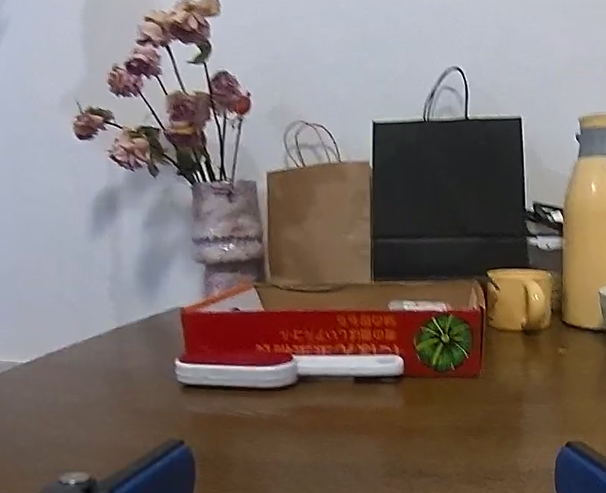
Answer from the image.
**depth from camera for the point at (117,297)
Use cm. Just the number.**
121.3

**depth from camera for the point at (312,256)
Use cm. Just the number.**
98.6

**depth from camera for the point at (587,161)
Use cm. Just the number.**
71.4

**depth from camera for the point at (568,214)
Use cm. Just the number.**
73.8

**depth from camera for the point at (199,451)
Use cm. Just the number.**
39.0

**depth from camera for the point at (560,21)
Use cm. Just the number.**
89.1

